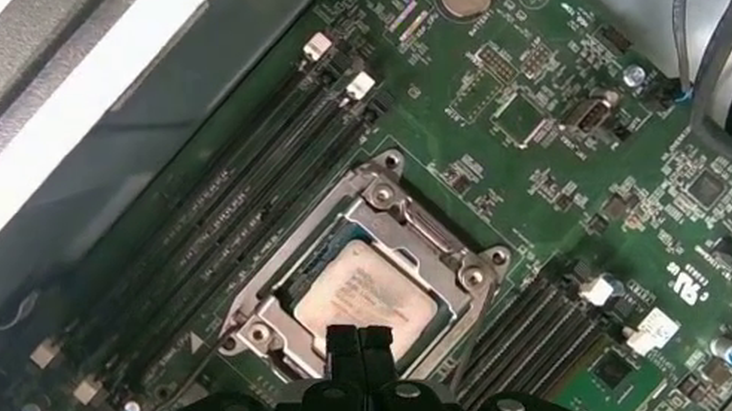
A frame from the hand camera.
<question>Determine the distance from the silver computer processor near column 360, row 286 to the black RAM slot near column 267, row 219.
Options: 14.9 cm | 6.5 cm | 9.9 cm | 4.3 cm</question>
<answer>4.3 cm</answer>
